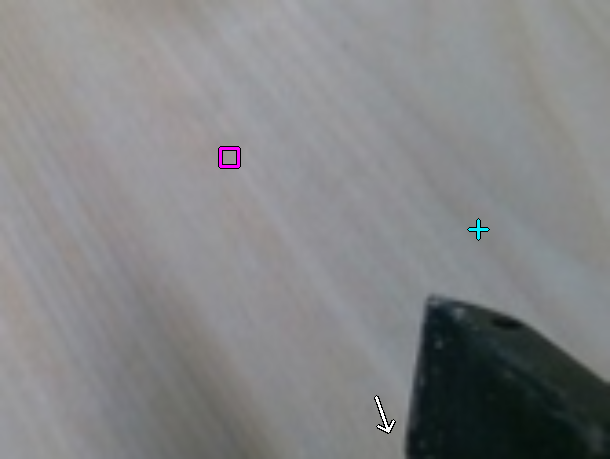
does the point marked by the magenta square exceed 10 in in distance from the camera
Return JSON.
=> {"result": false}
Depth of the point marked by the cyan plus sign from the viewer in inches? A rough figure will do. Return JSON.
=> {"result_in": 7}
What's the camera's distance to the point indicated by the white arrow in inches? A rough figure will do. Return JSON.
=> {"result_in": 6}
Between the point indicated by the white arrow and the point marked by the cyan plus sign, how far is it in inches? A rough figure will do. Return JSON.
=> {"result_in": 2}
